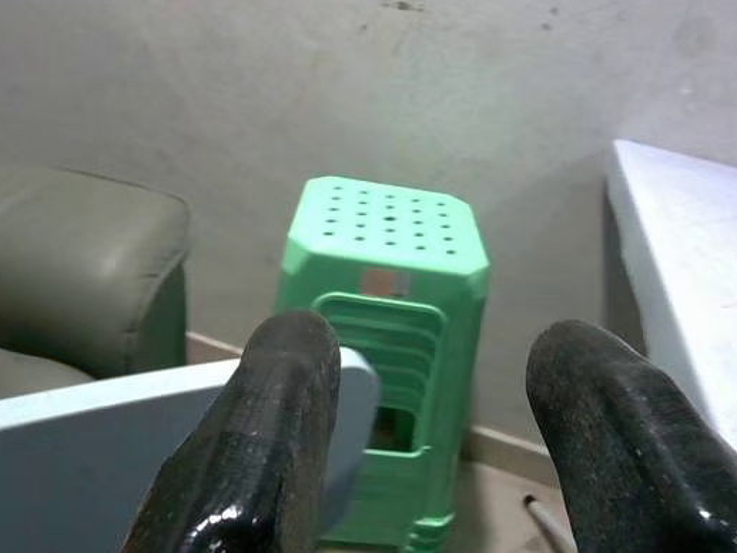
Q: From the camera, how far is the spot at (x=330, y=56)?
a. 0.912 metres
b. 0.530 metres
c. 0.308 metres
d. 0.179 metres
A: a.
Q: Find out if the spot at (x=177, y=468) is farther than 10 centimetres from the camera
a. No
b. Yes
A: a.
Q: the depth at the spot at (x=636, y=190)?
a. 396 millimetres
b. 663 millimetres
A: b.
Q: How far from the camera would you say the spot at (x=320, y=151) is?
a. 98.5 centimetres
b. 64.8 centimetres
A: a.
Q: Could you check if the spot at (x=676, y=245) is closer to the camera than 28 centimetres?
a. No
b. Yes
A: a.
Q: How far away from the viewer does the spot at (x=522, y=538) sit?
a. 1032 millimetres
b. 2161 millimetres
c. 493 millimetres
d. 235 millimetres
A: a.
